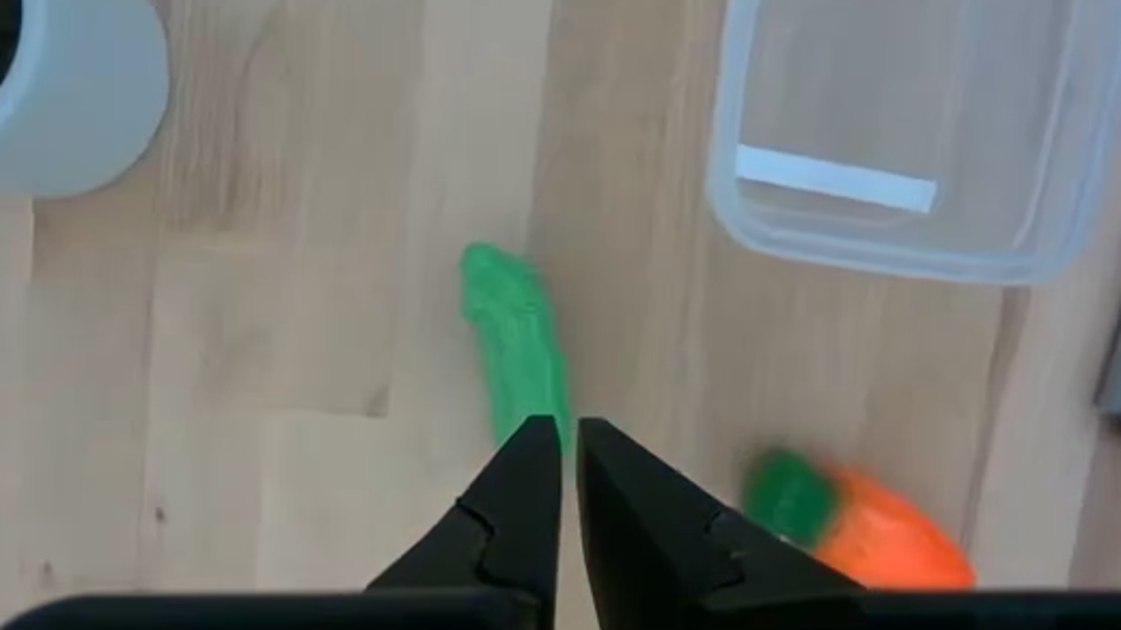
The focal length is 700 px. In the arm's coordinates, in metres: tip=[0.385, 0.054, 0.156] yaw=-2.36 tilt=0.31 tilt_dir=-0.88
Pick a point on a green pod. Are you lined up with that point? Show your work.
Green pod: at (516, 352)
Where the gripper would land: (528, 367)
Error right in the image ~ -0.004 m
Error up in the image ~ 0.006 m
Image right, in the arm's axes = (cos(yaw), sin(yaw)) = (cos(-2.36), sin(-2.36)) = (-0.710, -0.704)
Image up, in the arm's axes = (-sin(yaw), cos(yaw)) = (0.704, -0.710)
Move = error right * image right + error up * image up = -0.004 * (-0.710, -0.704) + 0.006 * (0.704, -0.710) = (0.007, -0.001) m
Target = tip + move = (0.385, 0.054) + (0.007, -0.001) = (0.392, 0.053) m
Distance to move = sqrt(0.007**2 + (-0.001)**2) = 0.007 m
Lined up (within 0.02 m)? 0.007 < 0.02, so yes
